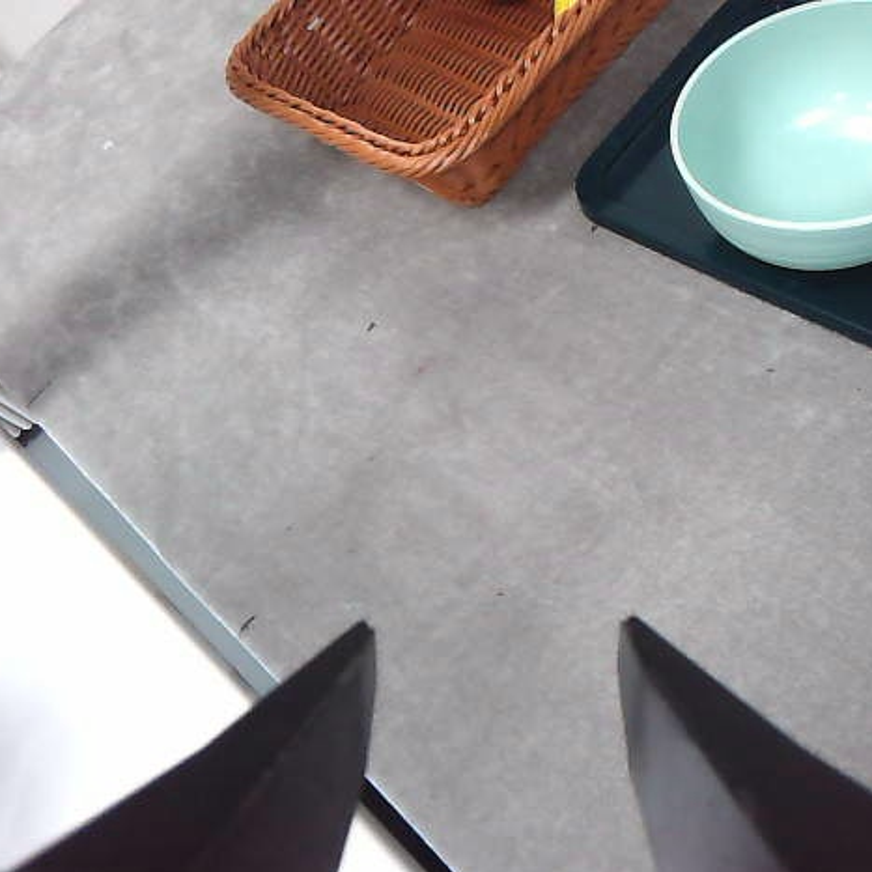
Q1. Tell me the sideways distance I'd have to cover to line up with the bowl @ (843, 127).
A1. 0.155 m to the right.

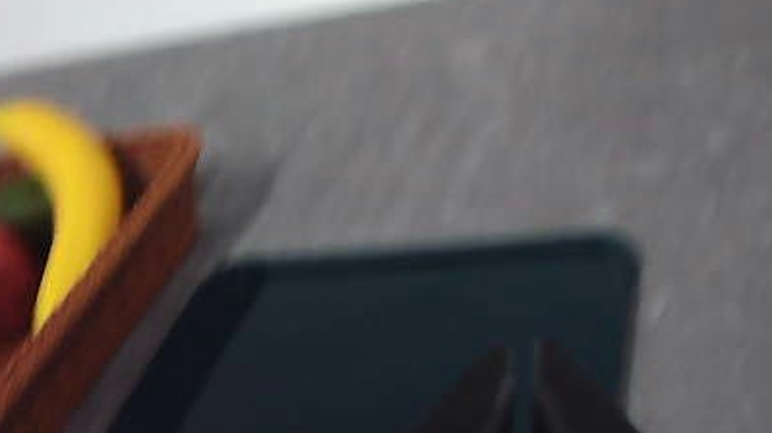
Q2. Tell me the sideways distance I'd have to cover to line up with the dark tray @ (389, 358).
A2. 0.065 m to the left.

